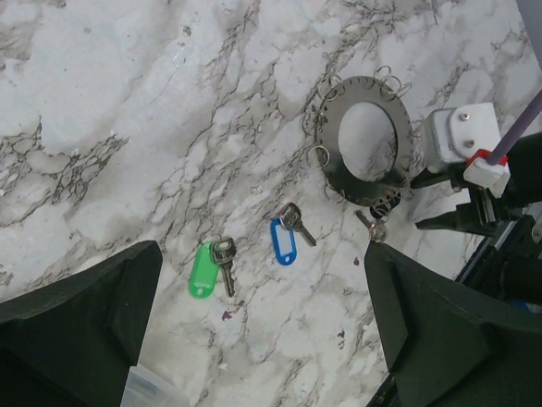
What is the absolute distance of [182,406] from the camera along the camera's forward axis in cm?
28.0

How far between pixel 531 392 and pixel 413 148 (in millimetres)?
401

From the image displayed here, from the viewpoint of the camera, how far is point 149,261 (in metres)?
0.137

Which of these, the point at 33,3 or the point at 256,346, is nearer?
the point at 33,3

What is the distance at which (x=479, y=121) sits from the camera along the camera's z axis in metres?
0.245

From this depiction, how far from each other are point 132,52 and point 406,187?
0.316 m

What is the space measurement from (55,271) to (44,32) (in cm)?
16.8

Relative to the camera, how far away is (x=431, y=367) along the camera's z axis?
0.290 ft

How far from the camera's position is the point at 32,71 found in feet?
0.824

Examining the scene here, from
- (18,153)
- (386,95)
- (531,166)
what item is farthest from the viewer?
(386,95)

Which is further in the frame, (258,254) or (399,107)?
(399,107)

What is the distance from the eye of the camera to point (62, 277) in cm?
26.3

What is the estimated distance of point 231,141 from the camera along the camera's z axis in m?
0.320

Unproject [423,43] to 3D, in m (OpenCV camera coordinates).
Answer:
(0.182, -0.191, 0.426)

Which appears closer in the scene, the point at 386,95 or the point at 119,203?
the point at 119,203

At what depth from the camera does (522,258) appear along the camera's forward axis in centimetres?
49.6

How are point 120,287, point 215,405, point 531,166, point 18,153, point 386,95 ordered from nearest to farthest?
point 120,287, point 18,153, point 531,166, point 215,405, point 386,95

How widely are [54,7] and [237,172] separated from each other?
17.8 centimetres

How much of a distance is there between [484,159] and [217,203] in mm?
207

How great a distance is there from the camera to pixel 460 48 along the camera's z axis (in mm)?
458

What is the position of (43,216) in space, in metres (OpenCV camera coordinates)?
(-0.161, 0.009, 0.257)

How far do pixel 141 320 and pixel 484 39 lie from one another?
0.552m

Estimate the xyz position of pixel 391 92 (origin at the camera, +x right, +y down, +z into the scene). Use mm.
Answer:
(136, -125, 404)
